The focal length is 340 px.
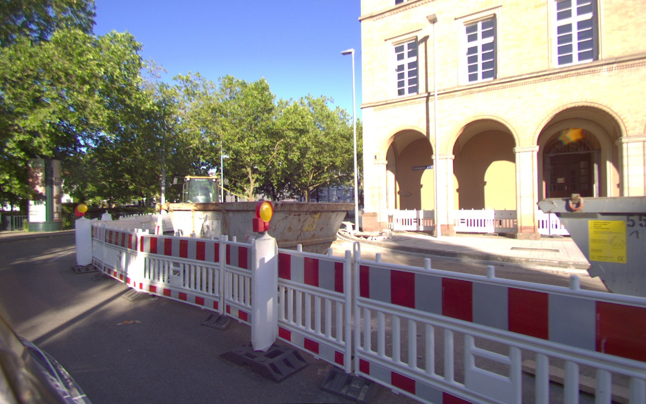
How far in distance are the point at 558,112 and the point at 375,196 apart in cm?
762

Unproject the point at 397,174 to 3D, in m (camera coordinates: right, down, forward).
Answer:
(4.37, -1.42, 18.54)

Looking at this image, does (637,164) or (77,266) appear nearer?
(77,266)

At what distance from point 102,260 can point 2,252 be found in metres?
7.32

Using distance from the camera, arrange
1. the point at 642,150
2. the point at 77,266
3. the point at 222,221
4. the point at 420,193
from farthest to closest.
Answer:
the point at 420,193 → the point at 642,150 → the point at 77,266 → the point at 222,221

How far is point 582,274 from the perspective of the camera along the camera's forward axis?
318 inches

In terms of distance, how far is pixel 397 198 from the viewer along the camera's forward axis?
1852 centimetres

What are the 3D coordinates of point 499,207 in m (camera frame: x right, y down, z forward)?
(8.53, 0.30, 15.77)

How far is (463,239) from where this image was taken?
513 inches

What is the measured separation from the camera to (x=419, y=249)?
1101 cm

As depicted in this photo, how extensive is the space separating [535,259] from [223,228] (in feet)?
26.6

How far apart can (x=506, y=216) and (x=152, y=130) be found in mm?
22381

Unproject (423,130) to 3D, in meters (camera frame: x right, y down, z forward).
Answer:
(4.58, -2.96, 14.59)

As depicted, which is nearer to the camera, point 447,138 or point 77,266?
point 77,266

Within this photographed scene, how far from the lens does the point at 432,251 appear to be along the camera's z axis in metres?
10.6

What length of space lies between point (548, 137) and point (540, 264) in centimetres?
871

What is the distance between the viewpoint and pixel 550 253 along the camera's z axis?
952 centimetres

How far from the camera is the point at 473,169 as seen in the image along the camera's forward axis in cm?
1639

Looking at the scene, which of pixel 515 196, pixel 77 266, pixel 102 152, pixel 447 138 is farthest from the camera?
pixel 102 152

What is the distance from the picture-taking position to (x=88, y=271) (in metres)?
7.52

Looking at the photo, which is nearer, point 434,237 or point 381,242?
point 381,242

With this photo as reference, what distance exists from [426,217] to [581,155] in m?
8.06

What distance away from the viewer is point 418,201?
17.9 metres
